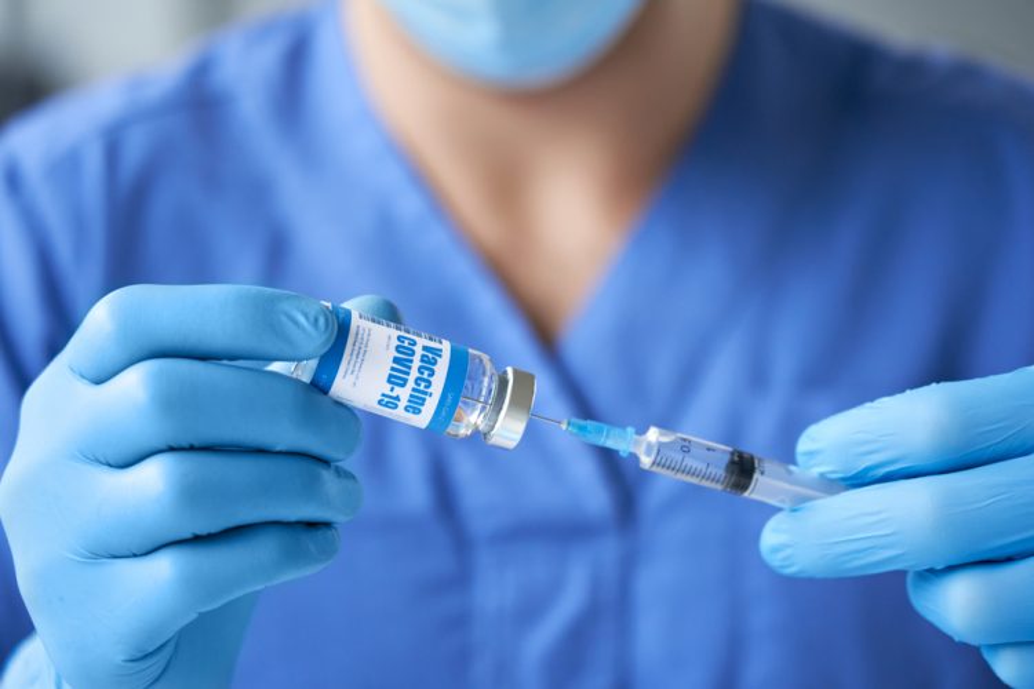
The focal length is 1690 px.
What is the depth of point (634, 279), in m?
0.518
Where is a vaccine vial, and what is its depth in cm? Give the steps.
Position in the image: (418, 379)
Endpoints: (272, 365), (528, 412)
Span in the image = √((528 - 272)² + (412 - 365)²) = 260 px
Actual span ≈ 5.9 cm
Depth = focal length · actual span / span in the image = 1690 · 5.9 / 260 = 38.4 cm
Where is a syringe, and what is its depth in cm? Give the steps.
Position in the image: (706, 462)
Endpoints: (532, 415), (844, 489)
Span in the image = √((844 - 532)² + (489 - 415)²) = 321 px
Actual span ≈ 8.0 cm
Depth = focal length · actual span / span in the image = 1690 · 8.0 / 321 = 42.1 cm
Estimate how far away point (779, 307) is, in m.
0.518
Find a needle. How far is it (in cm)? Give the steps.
Position in the image: (532, 415)
Endpoints: (459, 396), (565, 425)
Span in the image = √((565 - 459)² + (425 - 396)²) = 110 px
Actual span ≈ 2.7 cm
Depth = focal length · actual span / span in the image = 1690 · 2.7 / 110 = 41.5 cm
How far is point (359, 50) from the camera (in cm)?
54.2
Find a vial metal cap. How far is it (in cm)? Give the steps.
Position in the image: (510, 408)
Endpoints: (501, 447), (520, 369)
Span in the image = √((520 - 501)² + (447 - 369)²) = 80 px
Actual span ≈ 1.9 cm
Depth = focal length · actual span / span in the image = 1690 · 1.9 / 80 = 40.1 cm
